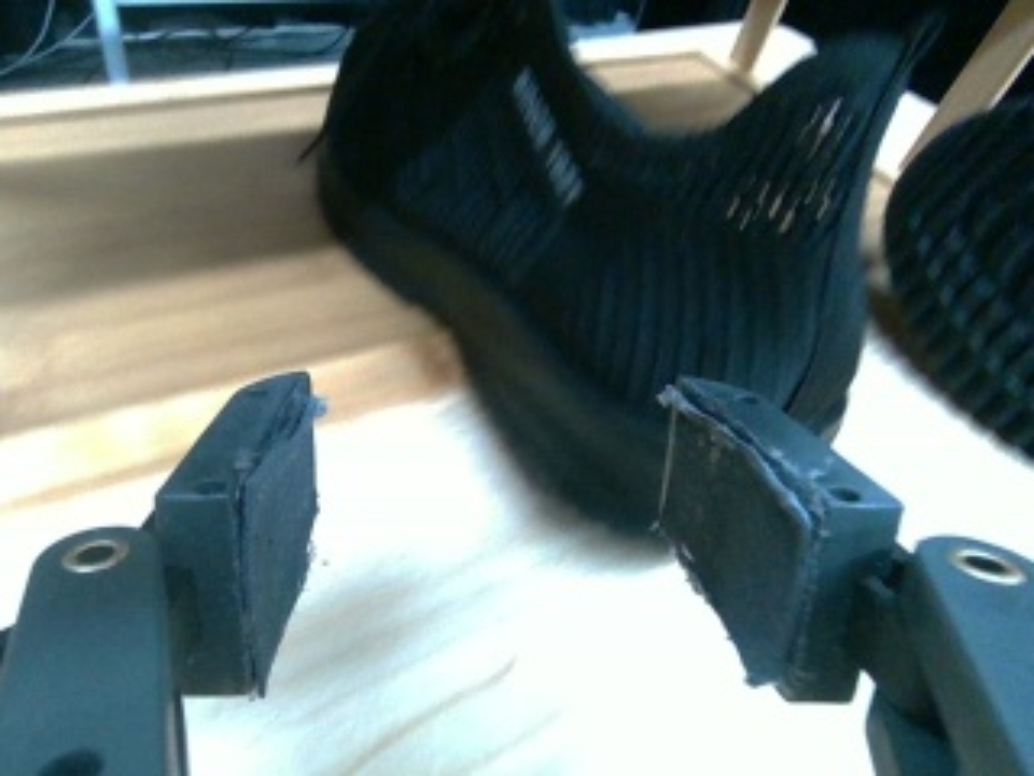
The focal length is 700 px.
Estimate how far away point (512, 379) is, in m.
0.222
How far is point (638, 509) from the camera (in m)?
0.197
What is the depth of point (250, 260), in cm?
27.1
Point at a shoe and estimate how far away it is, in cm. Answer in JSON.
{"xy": [996, 211], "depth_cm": 24.6}
